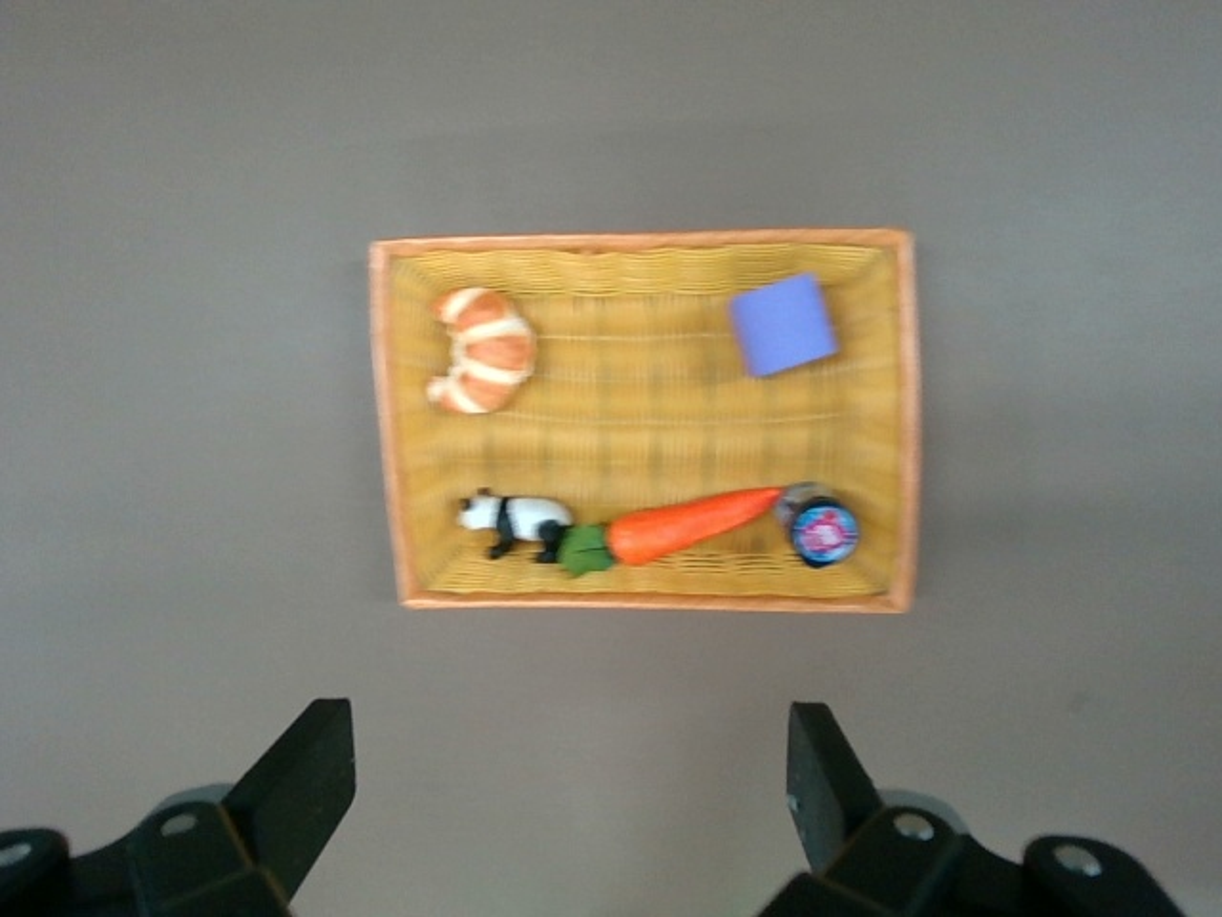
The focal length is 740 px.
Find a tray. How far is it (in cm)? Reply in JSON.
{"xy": [638, 411], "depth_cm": 61.3}
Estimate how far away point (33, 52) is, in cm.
61.0
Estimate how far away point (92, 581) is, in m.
0.667
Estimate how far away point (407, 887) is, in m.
0.687
